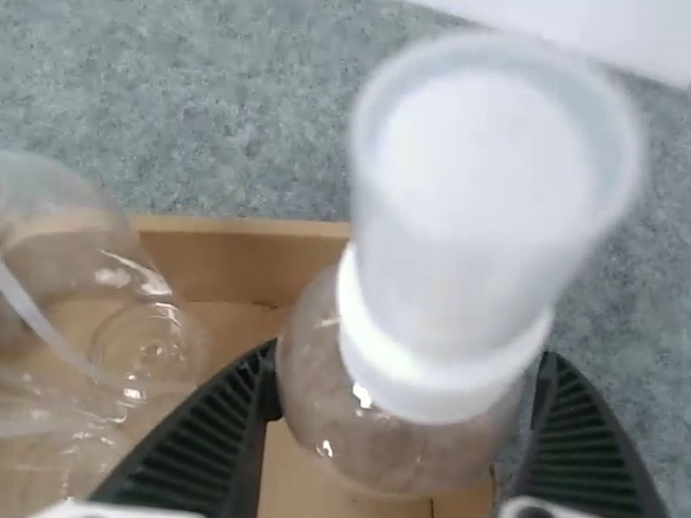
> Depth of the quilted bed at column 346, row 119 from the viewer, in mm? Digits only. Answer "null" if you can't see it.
null
